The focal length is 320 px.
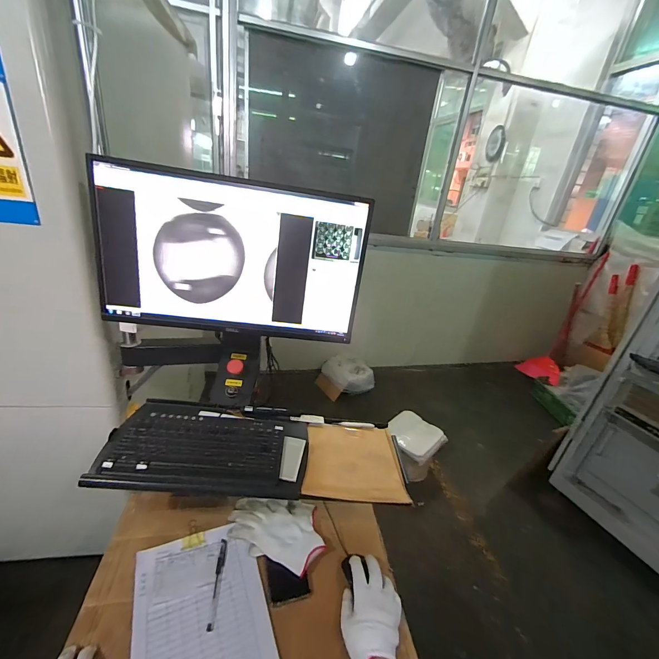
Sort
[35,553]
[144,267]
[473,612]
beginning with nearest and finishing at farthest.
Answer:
[144,267] < [35,553] < [473,612]

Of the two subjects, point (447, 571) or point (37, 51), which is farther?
point (447, 571)

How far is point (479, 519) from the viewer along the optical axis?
7.048ft

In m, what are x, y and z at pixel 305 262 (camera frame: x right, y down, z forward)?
(-0.052, -0.145, 0.698)

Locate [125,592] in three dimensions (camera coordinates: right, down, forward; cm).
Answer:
(-36.8, 47.4, 58.2)

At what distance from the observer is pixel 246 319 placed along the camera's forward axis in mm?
739

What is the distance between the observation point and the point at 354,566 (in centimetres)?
62.0

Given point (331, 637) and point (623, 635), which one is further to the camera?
point (623, 635)

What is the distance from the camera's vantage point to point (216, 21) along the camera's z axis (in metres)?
1.518

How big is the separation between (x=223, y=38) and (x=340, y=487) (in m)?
2.005

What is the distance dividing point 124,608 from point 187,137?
1662 mm

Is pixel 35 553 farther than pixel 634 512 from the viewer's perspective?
No

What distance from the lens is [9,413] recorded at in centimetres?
101.4

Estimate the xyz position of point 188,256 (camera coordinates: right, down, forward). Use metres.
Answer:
(-0.294, -0.151, 0.672)

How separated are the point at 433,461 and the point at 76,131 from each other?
6.150ft

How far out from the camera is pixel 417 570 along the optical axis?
1501mm

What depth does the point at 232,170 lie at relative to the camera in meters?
1.773

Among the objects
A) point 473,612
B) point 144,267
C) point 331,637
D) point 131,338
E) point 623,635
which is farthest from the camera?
point 623,635

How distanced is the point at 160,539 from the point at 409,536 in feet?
4.388

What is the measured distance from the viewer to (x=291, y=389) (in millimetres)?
2239

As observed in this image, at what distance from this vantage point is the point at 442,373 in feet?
8.561

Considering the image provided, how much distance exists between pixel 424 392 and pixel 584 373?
1.065 metres

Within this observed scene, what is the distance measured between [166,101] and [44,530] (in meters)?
1.635
